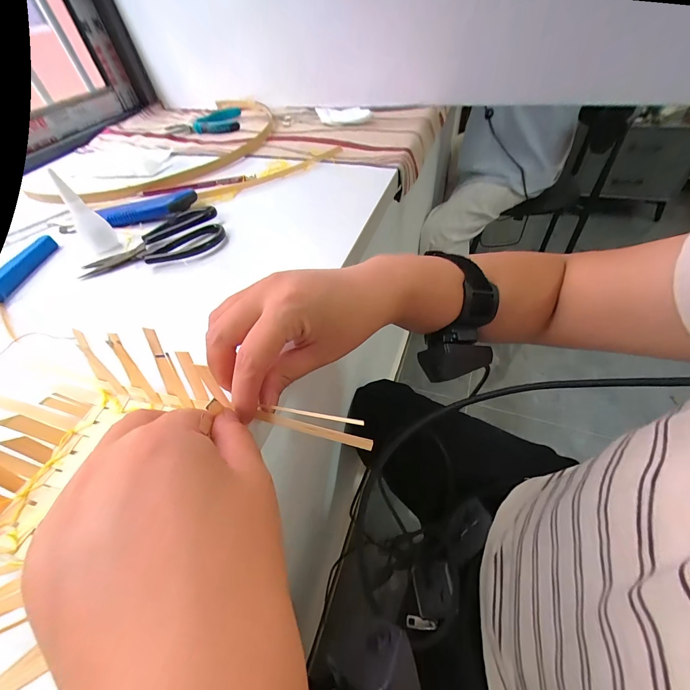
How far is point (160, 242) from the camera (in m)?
0.350
